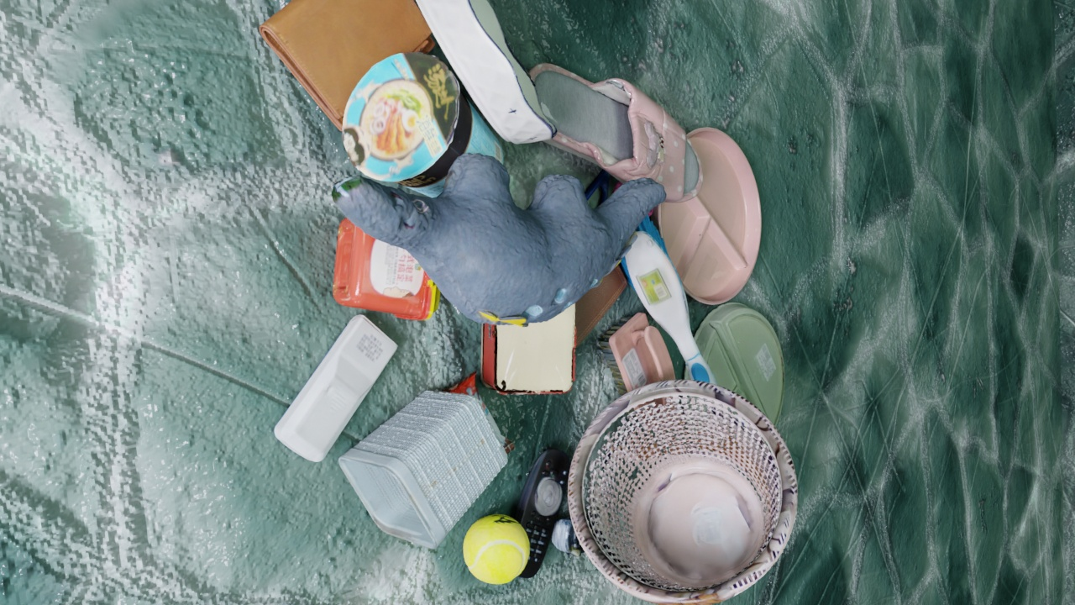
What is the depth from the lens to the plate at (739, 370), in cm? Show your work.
Edges: (714, 308), (776, 422)
Real size parallel to the image plane ≈ 18.0 cm
Apparent size = √((776 − 714)² + (422 − 308)²) = 130 px
Focal length ≈ 770 px
Depth = focal length × real size ÷ apparent size = 770 × 18.0 ÷ 130 = 106.6 cm
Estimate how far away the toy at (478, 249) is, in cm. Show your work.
Edges: (332, 194), (632, 236)
Real size parallel to the image plane ≈ 25.2 cm
Apparent size = √((632 − 332)² + (236 − 194)²) = 303 px
Depth = focal length × real size ÷ apparent size = 770 × 25.2 ÷ 303 = 64.0 cm
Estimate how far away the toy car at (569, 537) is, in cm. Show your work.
Edges: (559, 519), (577, 555)
Real size parallel to the image plane ≈ 4.5 cm
Apparent size = √((577 − 559)² + (555 − 519)²) = 40 px
Depth = focal length × real size ÷ apparent size = 770 × 4.5 ÷ 40 = 86.6 cm
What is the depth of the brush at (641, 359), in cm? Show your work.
Edges: (623, 317), (651, 384)
Real size parallel to the image plane ≈ 8.4 cm
Apparent size = √((651 − 623)² + (384 − 317)²) = 73 px
Depth = focal length × real size ÷ apparent size = 770 × 8.4 ÷ 73 = 88.6 cm
